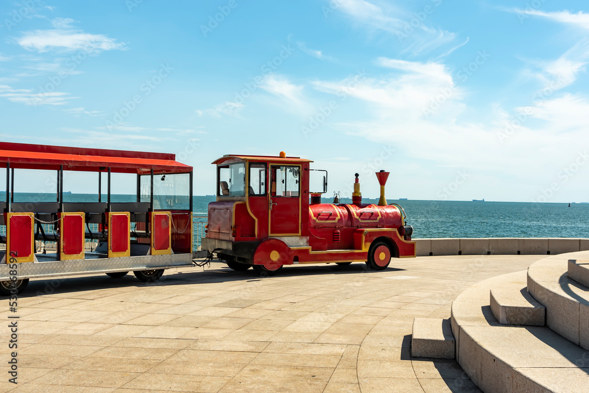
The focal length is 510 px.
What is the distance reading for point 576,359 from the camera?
464 cm

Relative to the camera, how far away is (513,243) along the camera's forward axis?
18969 millimetres

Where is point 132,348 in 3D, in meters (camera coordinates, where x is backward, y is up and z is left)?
(-6.24, -1.85, 1.97)

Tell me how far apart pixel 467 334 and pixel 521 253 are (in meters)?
15.0

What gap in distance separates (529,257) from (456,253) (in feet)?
8.06

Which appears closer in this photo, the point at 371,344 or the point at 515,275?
the point at 371,344

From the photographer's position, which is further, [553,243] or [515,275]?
[553,243]

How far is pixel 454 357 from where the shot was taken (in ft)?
19.4

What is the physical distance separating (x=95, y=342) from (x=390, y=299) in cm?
520

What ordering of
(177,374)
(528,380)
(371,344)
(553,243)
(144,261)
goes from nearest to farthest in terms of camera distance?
(528,380) < (177,374) < (371,344) < (144,261) < (553,243)

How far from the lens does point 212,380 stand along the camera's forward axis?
5.14 meters

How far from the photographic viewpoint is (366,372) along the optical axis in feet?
17.9

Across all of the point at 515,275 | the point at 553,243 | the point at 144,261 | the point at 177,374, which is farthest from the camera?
the point at 553,243

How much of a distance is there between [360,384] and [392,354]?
3.63ft

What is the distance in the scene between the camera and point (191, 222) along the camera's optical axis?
1203 centimetres

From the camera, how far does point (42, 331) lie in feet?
23.0

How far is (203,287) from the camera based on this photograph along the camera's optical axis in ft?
35.2

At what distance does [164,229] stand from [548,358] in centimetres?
866

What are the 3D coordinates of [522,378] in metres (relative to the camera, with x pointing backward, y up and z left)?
(-4.20, -1.49, -1.86)

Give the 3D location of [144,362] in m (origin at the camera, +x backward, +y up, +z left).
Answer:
(-5.72, -1.85, 1.67)

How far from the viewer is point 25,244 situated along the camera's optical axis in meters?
9.50

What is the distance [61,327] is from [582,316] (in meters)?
6.53

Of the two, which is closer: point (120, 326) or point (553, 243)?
point (120, 326)
